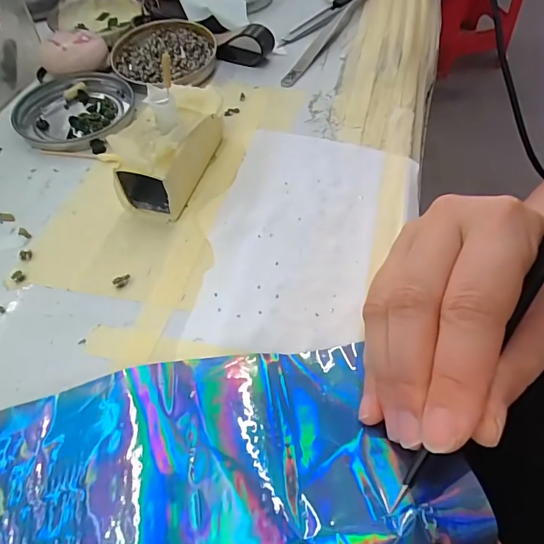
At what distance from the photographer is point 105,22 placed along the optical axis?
0.376m

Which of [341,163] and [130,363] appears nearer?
[130,363]

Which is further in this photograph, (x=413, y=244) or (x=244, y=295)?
(x=244, y=295)

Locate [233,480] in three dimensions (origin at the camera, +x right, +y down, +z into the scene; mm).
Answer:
(-13, 70, 140)

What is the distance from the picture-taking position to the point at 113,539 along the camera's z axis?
0.443 feet

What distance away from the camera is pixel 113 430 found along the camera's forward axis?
0.155 meters

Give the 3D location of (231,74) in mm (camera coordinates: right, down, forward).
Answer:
(-32, -154, 325)

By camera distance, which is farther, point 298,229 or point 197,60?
point 197,60

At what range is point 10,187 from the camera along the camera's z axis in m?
0.254

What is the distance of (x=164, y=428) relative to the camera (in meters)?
0.151

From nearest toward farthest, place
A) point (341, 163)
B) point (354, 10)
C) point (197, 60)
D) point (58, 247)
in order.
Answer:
point (58, 247), point (341, 163), point (197, 60), point (354, 10)

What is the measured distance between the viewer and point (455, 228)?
155 millimetres

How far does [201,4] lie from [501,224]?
30.2 centimetres

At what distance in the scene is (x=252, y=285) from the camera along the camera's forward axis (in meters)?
0.208

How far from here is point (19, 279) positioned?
0.695 ft

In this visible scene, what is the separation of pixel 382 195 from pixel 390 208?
1.0 cm

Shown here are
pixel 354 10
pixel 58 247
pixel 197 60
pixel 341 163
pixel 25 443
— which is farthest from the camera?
pixel 354 10

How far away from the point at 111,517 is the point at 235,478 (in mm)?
43

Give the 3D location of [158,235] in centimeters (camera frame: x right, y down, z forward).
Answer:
(-6.3, -2.0, 23.1)

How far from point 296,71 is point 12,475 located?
0.304 meters

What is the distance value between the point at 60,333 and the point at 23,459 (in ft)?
0.185

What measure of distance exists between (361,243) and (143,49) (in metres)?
0.243

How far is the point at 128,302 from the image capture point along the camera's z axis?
0.204 meters
